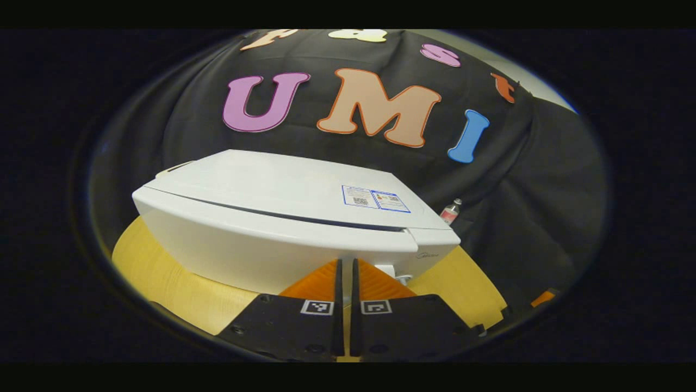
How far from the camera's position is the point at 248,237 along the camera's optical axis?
0.389 feet

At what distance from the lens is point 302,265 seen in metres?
0.14

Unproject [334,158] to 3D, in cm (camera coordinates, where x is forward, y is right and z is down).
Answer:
(52.1, -4.4, -14.1)

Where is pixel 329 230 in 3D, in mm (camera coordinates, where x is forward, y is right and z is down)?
(139, -16, 29)

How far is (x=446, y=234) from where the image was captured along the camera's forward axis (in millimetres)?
169

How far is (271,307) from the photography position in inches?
2.55

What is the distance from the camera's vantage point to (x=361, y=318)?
0.206ft

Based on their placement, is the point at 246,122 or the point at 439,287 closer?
the point at 439,287

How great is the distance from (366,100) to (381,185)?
33.2 cm

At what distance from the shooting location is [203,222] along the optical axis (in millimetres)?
107

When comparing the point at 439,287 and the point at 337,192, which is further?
the point at 439,287

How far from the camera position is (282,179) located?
0.21 metres

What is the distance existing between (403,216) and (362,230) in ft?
0.20

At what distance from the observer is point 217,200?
0.430 ft

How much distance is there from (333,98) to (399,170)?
0.33m

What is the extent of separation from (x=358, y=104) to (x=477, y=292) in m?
0.69

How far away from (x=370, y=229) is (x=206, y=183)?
7.46 inches

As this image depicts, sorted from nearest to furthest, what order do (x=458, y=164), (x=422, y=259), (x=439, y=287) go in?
(x=422, y=259)
(x=439, y=287)
(x=458, y=164)

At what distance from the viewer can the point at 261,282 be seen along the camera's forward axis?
0.17 meters

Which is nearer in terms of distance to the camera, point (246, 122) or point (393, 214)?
point (393, 214)

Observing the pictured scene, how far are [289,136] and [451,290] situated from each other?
661mm

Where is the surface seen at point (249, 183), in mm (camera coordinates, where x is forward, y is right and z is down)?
(177, -113, -20)

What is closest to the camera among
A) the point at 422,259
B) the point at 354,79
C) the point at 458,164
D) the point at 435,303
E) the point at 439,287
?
the point at 435,303
